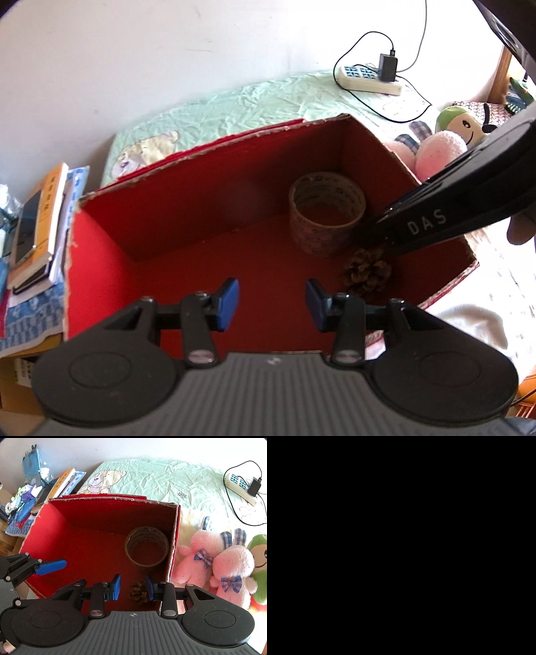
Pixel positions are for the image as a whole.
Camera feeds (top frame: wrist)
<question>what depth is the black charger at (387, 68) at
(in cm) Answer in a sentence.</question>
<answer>The camera depth at the black charger at (387, 68) is 46.5 centimeters.</answer>
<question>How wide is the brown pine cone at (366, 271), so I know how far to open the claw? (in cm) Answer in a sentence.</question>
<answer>Side to side, the width of the brown pine cone at (366, 271) is about 4.7 centimeters.</answer>
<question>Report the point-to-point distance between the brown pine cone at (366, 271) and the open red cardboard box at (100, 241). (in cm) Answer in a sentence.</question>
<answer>The open red cardboard box at (100, 241) lies at a distance from the brown pine cone at (366, 271) of about 27.4 centimeters.</answer>
